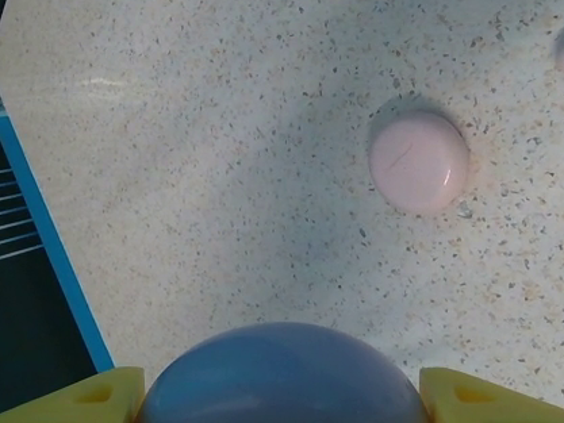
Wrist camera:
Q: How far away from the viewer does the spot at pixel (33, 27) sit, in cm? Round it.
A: ~53 cm
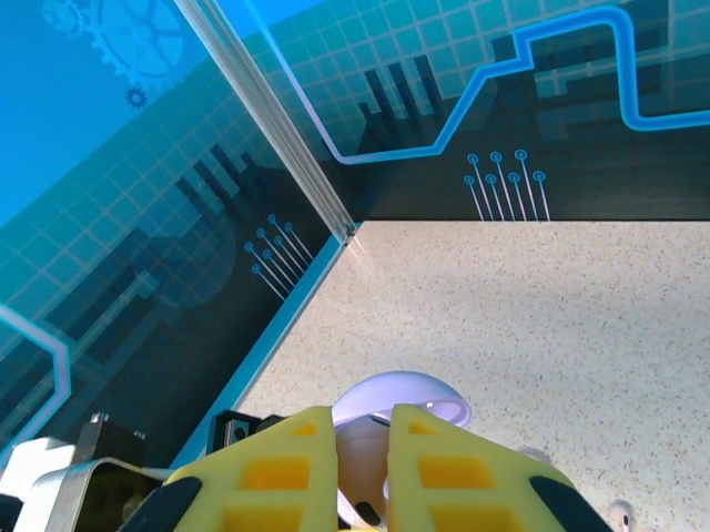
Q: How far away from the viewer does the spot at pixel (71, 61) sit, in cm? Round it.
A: ~57 cm
